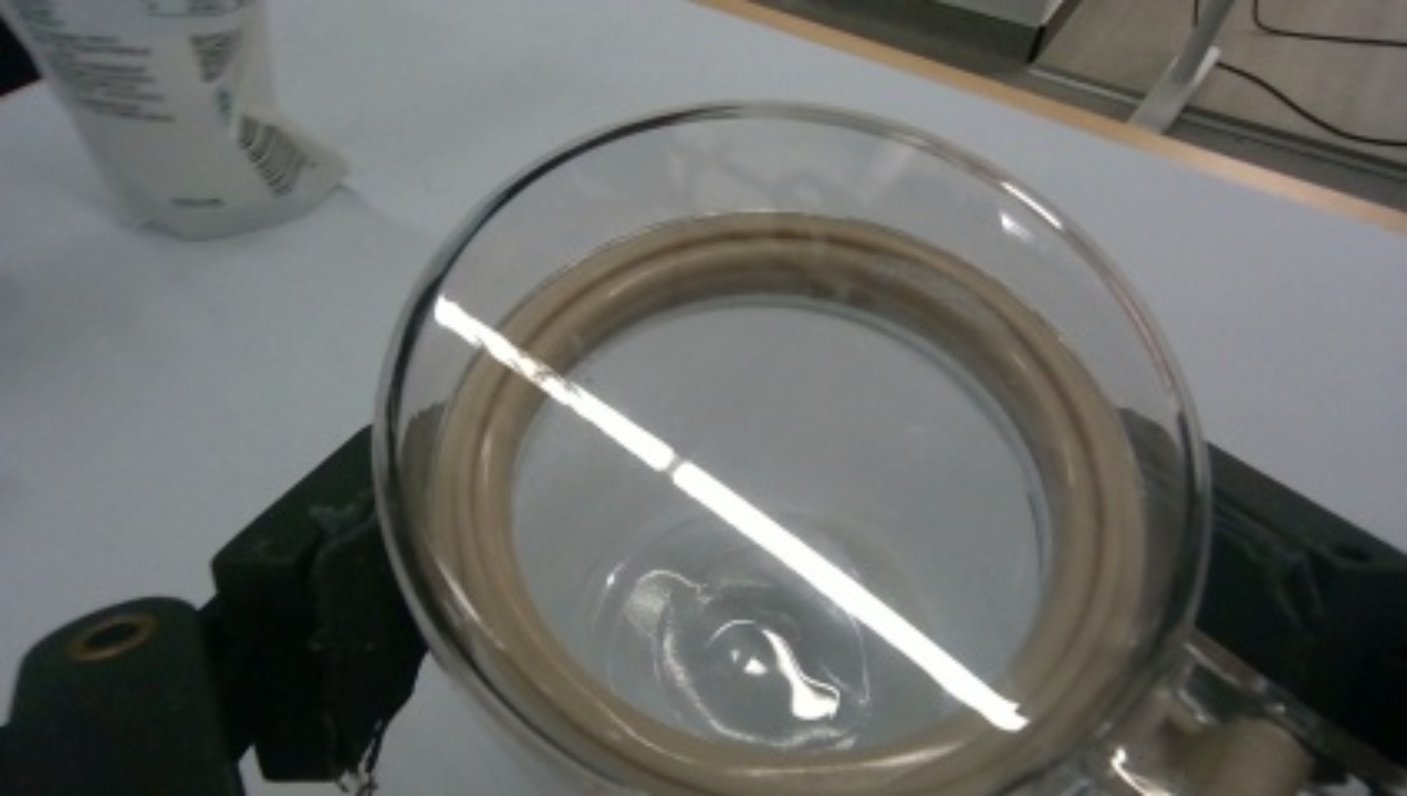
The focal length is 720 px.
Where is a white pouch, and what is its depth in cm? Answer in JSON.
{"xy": [154, 64], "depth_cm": 24.6}
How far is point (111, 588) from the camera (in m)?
0.210
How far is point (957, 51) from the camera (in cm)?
152.7
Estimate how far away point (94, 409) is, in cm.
24.8
